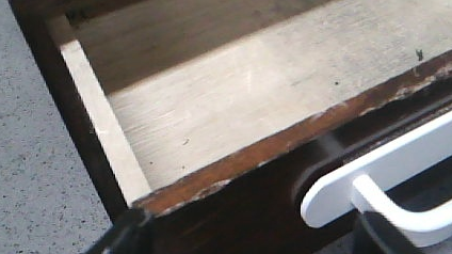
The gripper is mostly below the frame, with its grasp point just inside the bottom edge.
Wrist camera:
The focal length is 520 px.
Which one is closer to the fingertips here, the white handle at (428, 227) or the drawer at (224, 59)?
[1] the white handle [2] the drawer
[1] the white handle

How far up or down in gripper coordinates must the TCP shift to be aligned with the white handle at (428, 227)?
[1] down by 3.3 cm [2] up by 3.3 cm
[1] down by 3.3 cm

